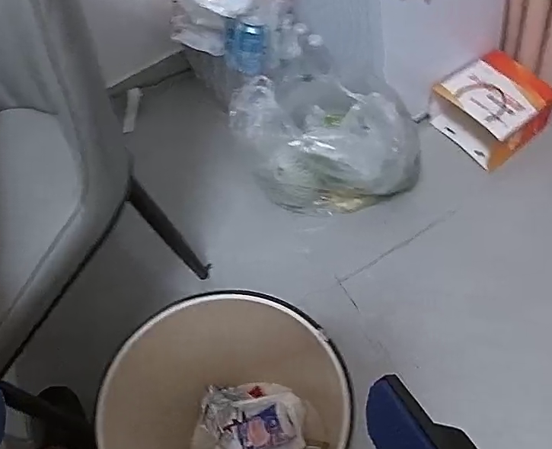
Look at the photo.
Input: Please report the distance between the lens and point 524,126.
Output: approximately 0.934 m
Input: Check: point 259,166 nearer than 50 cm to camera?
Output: no
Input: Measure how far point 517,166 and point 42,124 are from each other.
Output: approximately 0.988 m
